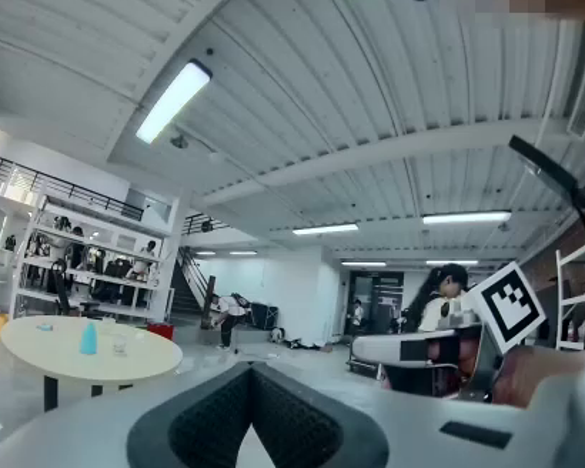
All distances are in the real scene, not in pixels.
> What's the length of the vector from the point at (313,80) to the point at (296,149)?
That's roughly 0.92 meters.
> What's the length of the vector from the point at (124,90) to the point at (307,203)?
That's roughly 3.05 meters.
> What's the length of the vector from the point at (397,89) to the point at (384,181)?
That's roughly 1.41 meters.
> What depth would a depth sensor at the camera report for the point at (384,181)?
The camera is 2.89 meters from the point at (384,181).
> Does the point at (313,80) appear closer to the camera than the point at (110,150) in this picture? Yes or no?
Yes.
